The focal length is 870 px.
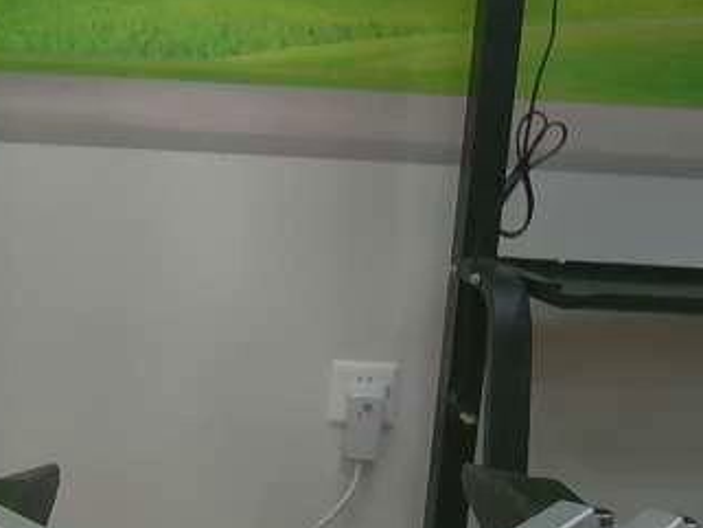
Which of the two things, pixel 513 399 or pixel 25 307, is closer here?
pixel 513 399

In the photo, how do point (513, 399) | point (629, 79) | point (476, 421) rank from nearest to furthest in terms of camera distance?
1. point (513, 399)
2. point (476, 421)
3. point (629, 79)

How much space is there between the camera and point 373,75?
108.1 centimetres

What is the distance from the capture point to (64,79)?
3.352 feet

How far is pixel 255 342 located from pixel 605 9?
0.594 m

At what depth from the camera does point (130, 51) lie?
3.379 feet

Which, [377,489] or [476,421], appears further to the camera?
[377,489]

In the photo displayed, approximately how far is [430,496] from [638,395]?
1.086ft

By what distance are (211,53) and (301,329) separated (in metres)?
0.363

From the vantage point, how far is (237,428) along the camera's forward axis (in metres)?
1.116

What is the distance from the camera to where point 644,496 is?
3.981 feet

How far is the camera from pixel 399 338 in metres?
1.133

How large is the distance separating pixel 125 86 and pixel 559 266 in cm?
56.7

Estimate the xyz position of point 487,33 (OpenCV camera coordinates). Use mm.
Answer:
(140, -243, 952)

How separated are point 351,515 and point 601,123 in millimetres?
596

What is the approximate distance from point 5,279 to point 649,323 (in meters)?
0.829

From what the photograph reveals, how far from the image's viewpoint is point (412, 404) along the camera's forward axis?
3.764 feet

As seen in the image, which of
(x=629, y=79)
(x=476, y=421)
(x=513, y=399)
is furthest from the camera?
(x=629, y=79)

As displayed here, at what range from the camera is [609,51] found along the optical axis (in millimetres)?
1123

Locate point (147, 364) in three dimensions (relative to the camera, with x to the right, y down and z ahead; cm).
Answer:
(-26.3, 13.1, 108.7)

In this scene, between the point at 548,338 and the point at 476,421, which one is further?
the point at 548,338

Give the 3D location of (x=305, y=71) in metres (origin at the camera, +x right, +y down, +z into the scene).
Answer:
(-0.059, -0.236, 1.067)

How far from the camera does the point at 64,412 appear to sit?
42.46 inches
